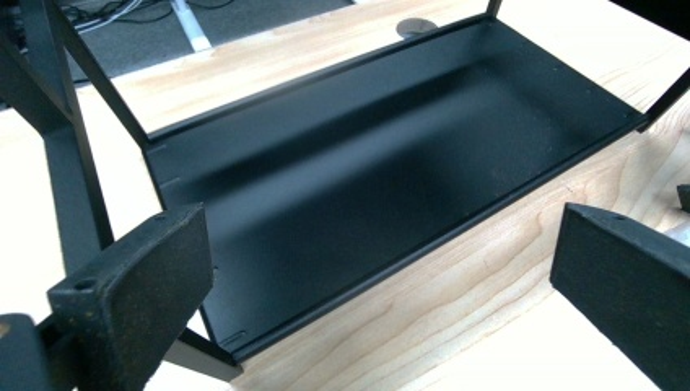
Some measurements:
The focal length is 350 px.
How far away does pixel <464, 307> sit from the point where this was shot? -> 192 mm
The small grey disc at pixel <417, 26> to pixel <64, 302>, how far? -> 372 mm
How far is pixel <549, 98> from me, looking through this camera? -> 281 mm
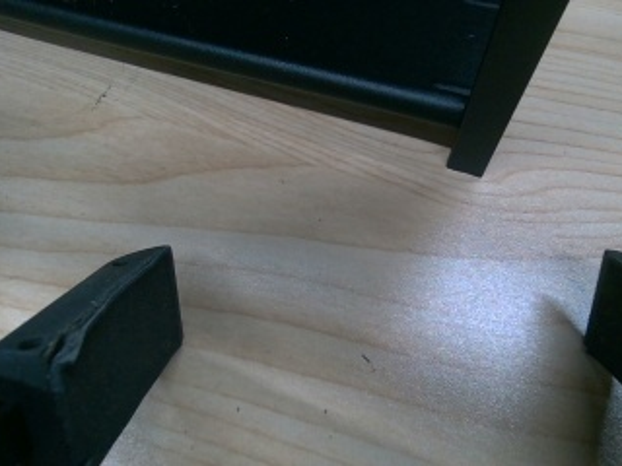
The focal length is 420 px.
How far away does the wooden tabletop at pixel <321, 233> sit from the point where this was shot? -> 130 mm
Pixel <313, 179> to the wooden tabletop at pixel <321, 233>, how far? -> 19 mm
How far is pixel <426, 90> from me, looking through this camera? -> 121 mm
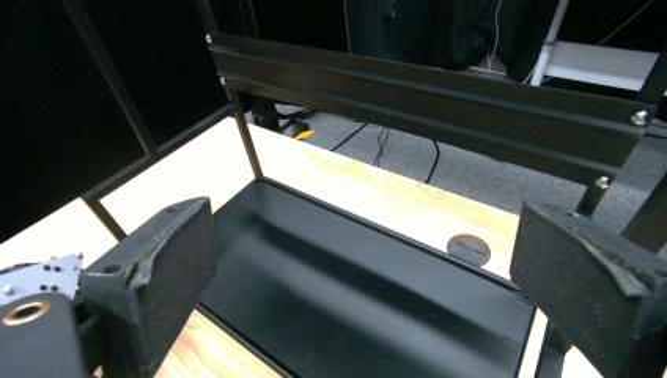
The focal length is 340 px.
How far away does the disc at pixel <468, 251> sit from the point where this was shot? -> 372 mm
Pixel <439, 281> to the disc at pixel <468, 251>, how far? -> 57 mm
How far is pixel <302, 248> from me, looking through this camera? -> 385 mm
